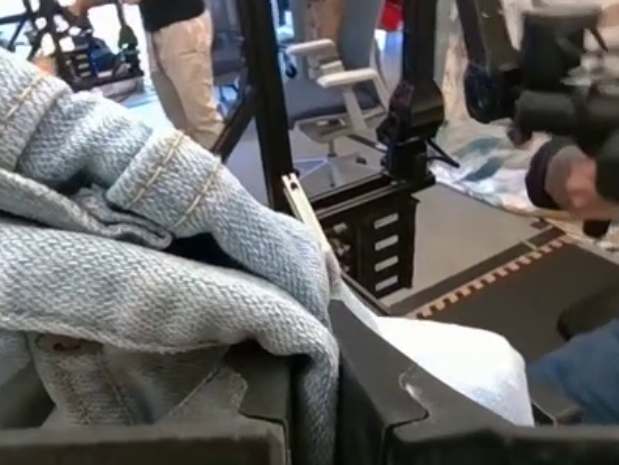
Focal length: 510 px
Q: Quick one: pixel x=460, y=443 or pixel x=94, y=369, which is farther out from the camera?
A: Pixel x=94, y=369.
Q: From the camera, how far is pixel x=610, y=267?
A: About 2.211 meters.
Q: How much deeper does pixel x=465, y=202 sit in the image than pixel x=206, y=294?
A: About 2.854 meters.
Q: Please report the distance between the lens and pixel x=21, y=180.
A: About 0.079 meters.
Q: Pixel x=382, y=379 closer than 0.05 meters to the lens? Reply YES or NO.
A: NO.
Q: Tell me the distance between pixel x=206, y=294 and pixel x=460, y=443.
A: About 0.047 meters.
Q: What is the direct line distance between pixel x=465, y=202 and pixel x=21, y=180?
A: About 2.999 meters.
